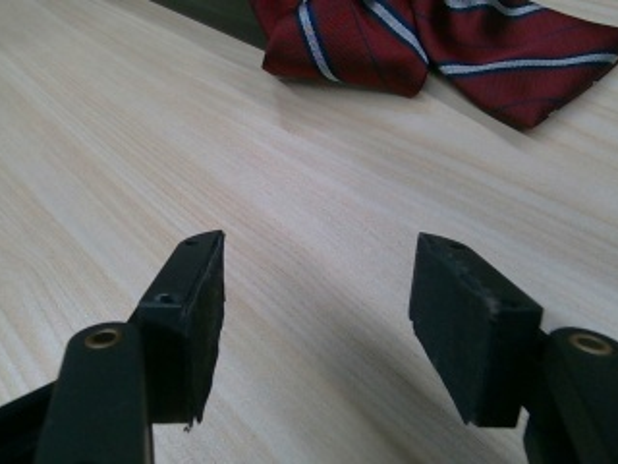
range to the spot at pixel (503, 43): 17.5 centimetres
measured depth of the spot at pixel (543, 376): 7.0 centimetres
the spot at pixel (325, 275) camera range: 14.6 centimetres
